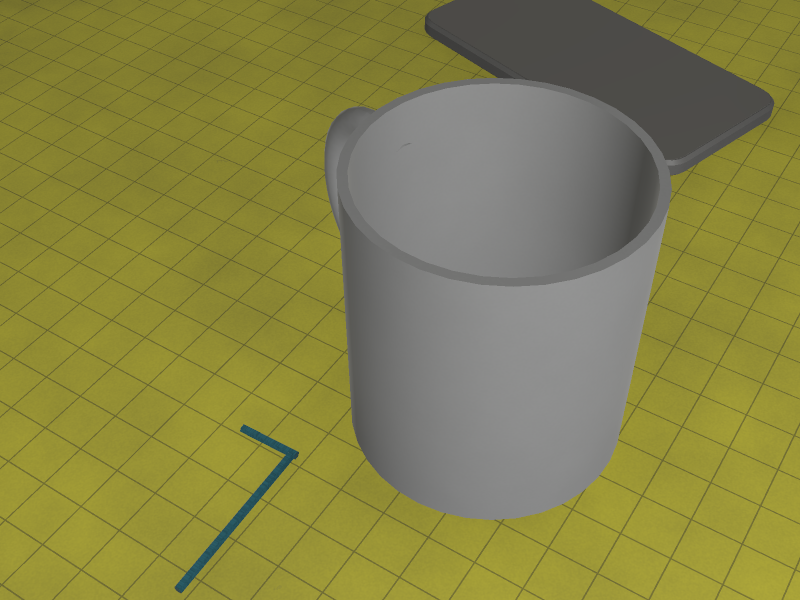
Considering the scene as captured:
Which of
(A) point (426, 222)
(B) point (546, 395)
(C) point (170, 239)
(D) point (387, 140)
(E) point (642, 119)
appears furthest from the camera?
(E) point (642, 119)

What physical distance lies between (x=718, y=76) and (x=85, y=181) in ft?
0.918

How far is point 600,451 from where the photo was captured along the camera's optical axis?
32.4cm

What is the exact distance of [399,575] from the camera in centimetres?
31.1

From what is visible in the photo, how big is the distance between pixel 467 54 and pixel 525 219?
0.176 metres

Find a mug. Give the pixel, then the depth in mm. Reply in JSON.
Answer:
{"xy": [485, 350], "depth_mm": 271}

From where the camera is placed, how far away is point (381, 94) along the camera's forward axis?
1.592 ft

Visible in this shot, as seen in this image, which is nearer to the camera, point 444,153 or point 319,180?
point 444,153

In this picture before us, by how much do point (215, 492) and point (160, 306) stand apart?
87mm

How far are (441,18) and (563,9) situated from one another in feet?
0.197

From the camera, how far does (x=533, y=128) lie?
324 millimetres

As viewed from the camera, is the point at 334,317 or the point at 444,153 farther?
the point at 334,317

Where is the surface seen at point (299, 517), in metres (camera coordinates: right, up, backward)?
(-0.031, -0.066, -0.325)

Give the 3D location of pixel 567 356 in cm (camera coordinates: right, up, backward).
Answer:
(4.3, -1.5, -27.6)

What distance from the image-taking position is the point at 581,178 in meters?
0.327

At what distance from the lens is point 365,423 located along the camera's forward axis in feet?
1.073

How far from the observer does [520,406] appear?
28.7 cm

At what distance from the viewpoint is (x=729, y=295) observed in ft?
1.285
